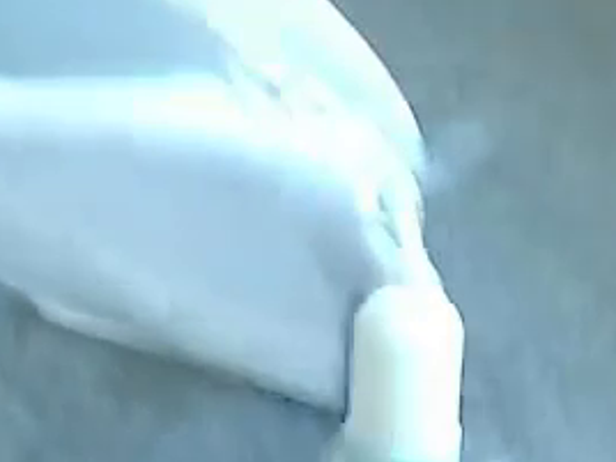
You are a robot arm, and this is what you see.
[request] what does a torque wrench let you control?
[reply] how tightly a bolt is turned
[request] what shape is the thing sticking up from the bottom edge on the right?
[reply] it's roughly a cylinder with a rounded top.
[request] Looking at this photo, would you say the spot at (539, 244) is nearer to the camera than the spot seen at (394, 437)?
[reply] no
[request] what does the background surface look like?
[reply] a plain, blurry grey surface
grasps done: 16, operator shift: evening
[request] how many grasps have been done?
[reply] 16 grasps
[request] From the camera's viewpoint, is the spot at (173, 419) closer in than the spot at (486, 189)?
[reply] yes
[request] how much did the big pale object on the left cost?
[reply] can't tell from a photo
